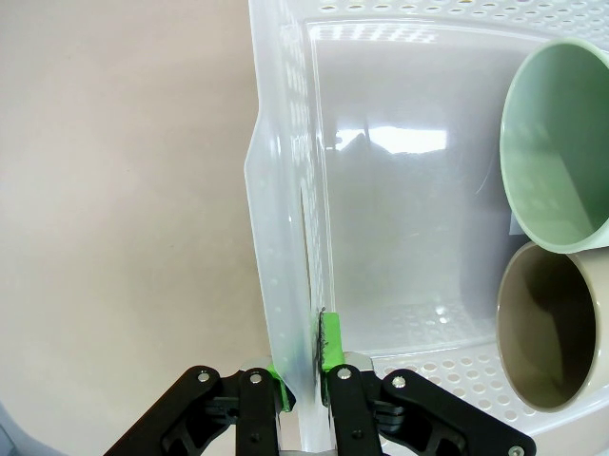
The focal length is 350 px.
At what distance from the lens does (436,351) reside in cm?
20.4

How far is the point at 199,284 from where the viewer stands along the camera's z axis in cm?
20.4

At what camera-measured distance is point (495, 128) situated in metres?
0.155

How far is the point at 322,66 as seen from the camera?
0.154 meters

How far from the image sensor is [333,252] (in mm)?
188

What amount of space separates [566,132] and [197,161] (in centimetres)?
20.1

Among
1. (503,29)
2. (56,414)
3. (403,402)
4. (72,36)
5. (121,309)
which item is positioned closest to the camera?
(403,402)

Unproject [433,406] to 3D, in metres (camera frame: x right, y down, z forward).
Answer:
(0.037, 0.049, 0.084)

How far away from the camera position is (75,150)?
184 mm

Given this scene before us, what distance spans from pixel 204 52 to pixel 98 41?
0.075 metres

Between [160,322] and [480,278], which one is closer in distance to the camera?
[480,278]

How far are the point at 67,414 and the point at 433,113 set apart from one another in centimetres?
44.2

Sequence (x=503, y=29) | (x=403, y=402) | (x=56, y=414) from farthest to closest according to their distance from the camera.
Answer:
(x=56, y=414) → (x=503, y=29) → (x=403, y=402)

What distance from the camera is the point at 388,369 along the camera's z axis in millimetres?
200

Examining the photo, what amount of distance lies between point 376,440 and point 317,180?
0.129 meters

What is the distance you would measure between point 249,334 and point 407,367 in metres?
0.103

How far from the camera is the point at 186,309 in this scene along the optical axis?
0.694 ft

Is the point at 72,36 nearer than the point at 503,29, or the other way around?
the point at 503,29

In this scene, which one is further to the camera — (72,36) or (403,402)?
(72,36)

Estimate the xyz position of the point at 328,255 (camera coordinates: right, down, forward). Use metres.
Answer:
(0.014, 0.012, 0.188)

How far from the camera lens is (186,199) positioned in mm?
187

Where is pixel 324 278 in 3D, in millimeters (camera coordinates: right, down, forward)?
(12, 26, 191)

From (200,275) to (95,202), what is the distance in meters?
0.085
